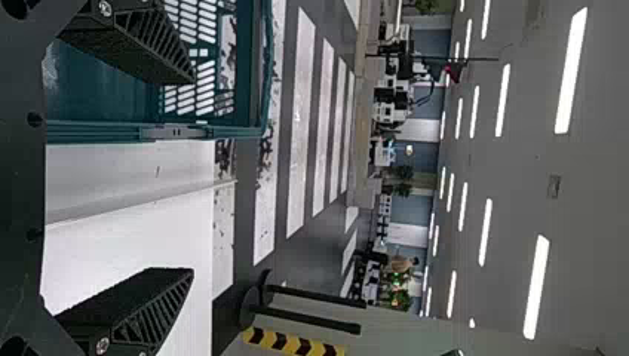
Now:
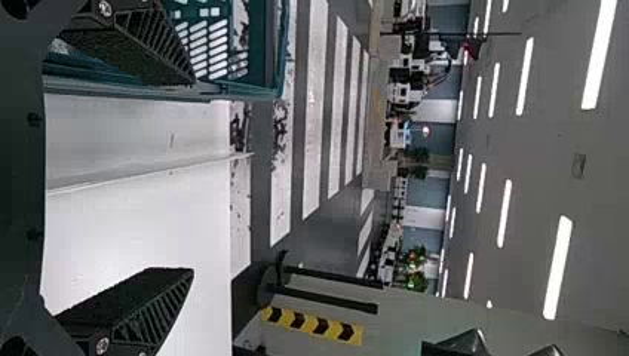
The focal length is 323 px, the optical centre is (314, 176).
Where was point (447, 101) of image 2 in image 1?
[430, 121]
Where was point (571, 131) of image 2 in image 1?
[546, 153]
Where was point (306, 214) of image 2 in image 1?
[290, 232]
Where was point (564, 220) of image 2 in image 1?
[541, 239]
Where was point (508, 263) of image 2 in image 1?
[489, 283]
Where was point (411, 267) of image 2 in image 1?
[395, 285]
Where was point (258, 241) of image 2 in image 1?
[242, 258]
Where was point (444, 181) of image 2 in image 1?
[427, 199]
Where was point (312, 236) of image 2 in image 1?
[296, 254]
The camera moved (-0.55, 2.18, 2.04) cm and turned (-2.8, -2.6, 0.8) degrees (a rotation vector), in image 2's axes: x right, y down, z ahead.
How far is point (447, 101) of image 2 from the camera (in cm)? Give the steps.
In image 1: (430, 121)
Lens distortion: small
Without the rotation = (430, 121) rotated by (2.8, 2.6, -0.8) degrees = (447, 102)
Shift in y = 102 - 101 = 1 px, too small to triangulate
Depth ~ 1304.2 cm
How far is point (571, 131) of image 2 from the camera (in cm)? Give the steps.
In image 1: (546, 153)
Lens distortion: small
Without the rotation = (546, 153) rotated by (2.8, 2.6, -0.8) degrees = (570, 133)
Shift in y = 133 - 131 = 2 px, too small to triangulate
Depth ~ 359.2 cm
